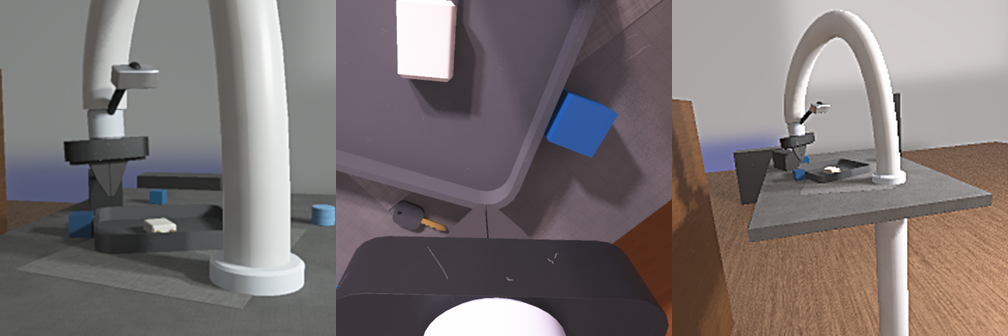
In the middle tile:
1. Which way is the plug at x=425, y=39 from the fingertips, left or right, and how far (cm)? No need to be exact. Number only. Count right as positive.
-4
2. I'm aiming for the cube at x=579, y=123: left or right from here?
right
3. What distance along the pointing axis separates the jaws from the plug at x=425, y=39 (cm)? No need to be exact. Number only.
3
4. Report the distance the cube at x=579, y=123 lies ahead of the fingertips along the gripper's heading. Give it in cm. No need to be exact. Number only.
1
